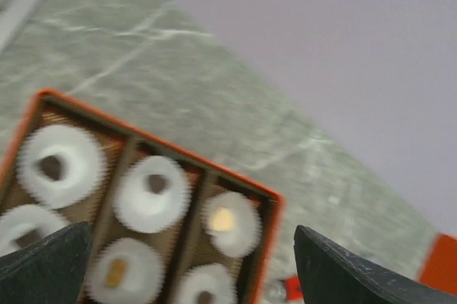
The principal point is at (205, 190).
What are the coordinates, in cm, of the white paper cup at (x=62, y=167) in a camera-centered frame with axes x right, y up, z backward?
Answer:
(-15.3, 2.5, -37.9)
